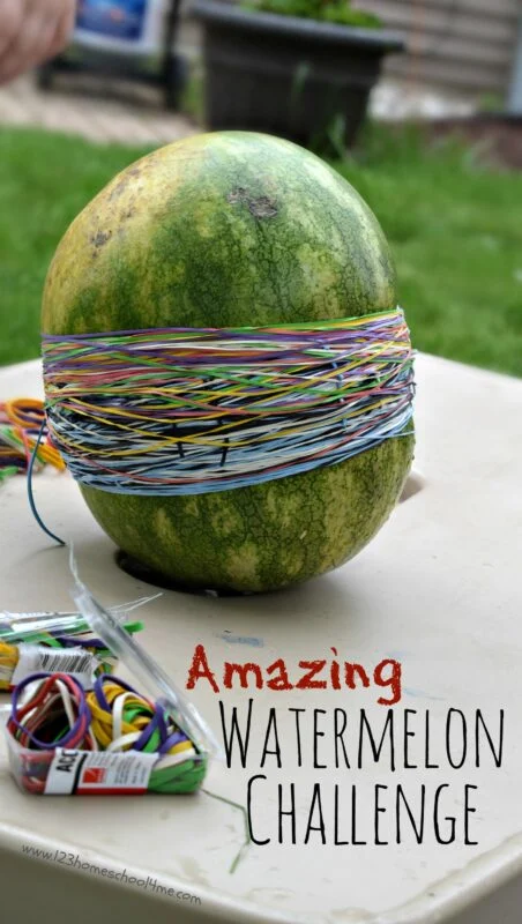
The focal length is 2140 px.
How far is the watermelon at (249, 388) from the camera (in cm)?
123.0
